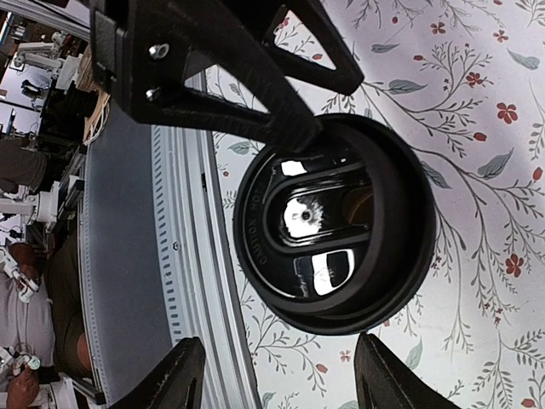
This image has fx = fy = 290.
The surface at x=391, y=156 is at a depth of ten centimetres.
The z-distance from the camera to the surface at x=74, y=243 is seventy-four centimetres.
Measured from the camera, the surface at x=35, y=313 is seventy-four centimetres away.
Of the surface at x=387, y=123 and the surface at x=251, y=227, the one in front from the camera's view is the surface at x=251, y=227.
